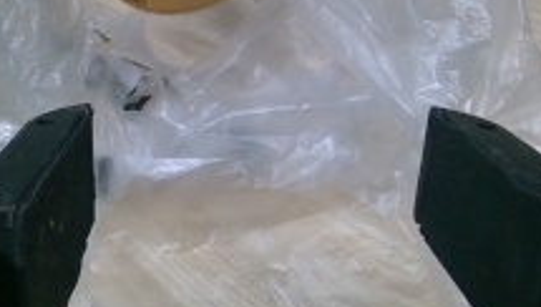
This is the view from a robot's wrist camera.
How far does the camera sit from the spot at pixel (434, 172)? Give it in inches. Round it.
4 in
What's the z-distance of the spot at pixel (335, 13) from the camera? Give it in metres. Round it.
0.21 m
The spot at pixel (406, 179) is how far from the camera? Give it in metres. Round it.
0.20 m
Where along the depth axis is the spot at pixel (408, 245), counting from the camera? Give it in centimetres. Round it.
19 cm
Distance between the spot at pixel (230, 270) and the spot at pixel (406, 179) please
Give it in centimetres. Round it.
7 cm
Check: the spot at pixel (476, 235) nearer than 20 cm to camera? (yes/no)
yes
